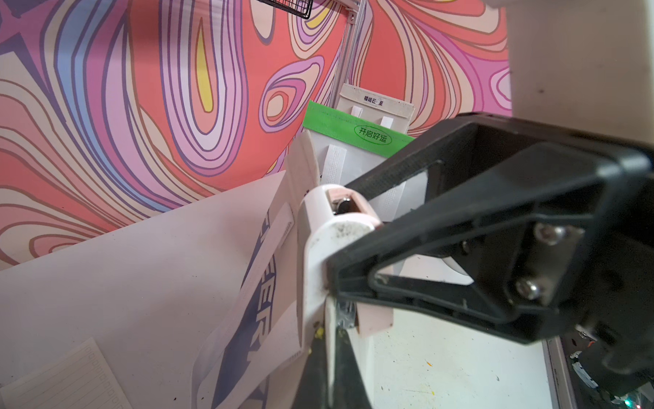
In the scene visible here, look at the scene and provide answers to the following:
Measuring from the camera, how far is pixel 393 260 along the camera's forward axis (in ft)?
0.280

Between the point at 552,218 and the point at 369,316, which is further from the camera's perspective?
the point at 369,316

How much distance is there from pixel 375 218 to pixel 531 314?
0.070m

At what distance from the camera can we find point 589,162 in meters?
0.072

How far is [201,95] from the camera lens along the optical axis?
18.92 inches

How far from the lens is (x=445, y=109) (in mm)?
679

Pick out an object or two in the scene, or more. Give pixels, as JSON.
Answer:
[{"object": "white strap handle", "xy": [274, 235]}]

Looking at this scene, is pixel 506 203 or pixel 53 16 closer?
pixel 506 203

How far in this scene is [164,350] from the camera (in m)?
0.302

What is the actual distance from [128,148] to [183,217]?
0.146 meters

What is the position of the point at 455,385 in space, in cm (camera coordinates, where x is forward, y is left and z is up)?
(35.4, -18.5, -24.4)

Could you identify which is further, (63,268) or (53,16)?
(63,268)

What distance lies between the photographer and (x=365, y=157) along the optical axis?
0.333 m

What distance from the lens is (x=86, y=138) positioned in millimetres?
365

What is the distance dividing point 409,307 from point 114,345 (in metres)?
0.371

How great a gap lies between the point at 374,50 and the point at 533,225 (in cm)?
78.9

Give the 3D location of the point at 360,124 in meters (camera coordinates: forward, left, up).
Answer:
(0.327, -0.045, 0.100)

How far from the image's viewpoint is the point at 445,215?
7.9 centimetres
